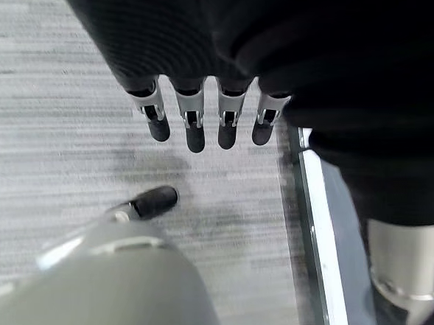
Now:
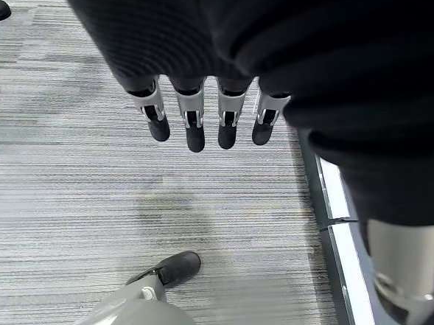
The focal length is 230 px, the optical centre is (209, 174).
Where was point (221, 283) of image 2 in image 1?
[197, 214]
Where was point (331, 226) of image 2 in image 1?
[302, 153]
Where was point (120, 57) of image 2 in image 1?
on the gripper
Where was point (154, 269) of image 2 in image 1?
[130, 201]
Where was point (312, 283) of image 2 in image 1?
[282, 212]
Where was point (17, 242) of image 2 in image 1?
out of view
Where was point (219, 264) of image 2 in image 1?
[195, 197]
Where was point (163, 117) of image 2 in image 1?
on the gripper
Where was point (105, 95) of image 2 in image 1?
[59, 13]
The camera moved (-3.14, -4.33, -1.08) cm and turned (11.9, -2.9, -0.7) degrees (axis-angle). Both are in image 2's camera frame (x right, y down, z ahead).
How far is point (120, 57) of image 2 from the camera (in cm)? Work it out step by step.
In image 1: it moves with the camera, so can't triangulate
Depth by eye ≈ 7.9 cm
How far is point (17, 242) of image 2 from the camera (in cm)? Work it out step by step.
In image 1: out of view, so can't triangulate
Depth by eye ≈ 52.9 cm
